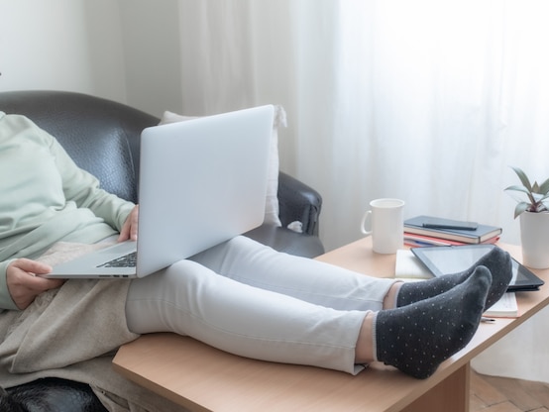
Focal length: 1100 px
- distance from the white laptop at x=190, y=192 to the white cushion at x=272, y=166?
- 2.5 ft
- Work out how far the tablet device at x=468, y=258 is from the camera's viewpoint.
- 6.8 ft
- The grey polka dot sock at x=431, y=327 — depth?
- 5.6 ft
